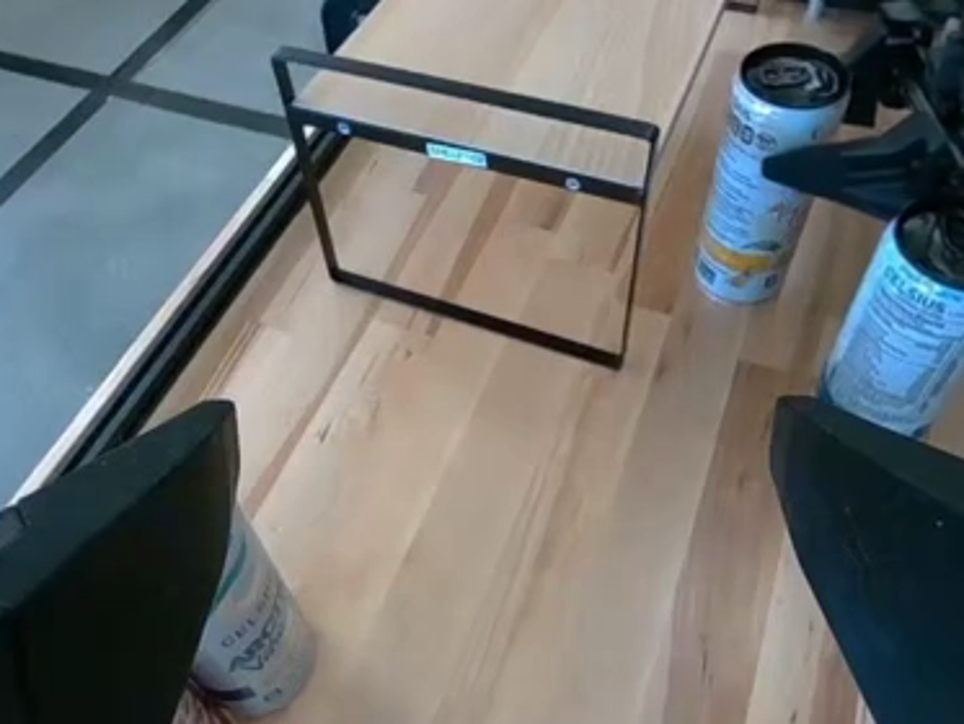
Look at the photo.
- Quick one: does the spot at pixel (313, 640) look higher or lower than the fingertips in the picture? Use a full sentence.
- In the picture, the spot at pixel (313, 640) appears lower than the fingertips.
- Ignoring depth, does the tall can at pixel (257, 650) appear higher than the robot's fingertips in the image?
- No.
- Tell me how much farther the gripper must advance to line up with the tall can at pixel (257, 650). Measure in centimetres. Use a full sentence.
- The approach-axis offset between the TCP and the tall can at pixel (257, 650) is 18.1 cm.
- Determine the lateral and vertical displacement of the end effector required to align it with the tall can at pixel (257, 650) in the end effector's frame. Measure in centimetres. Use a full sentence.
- To line the gripper up with the tall can at pixel (257, 650) in its own frame, it should move 8.4 cm left and 20.3 cm down.
